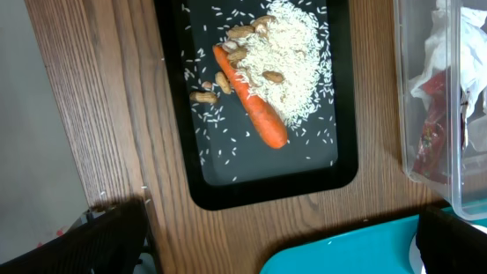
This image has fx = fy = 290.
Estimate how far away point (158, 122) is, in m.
0.313
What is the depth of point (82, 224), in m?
0.309
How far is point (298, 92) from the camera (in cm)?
32.7
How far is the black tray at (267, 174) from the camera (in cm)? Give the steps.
Real size ≈ 20.5 cm
Opposite edges: (170, 84), (351, 70)
Size in the image = √((351 - 170)² + (84 - 70)²) = 182 px
Depth = focal length · real size / size in the image = 290 · 20.5 / 182 = 32.7 cm
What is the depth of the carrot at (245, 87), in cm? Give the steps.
Real size ≈ 12.7 cm
Opposite edges: (220, 46), (282, 147)
Size in the image = √((282 - 220)² + (147 - 46)²) = 119 px
Depth = focal length · real size / size in the image = 290 · 12.7 / 119 = 30.9 cm
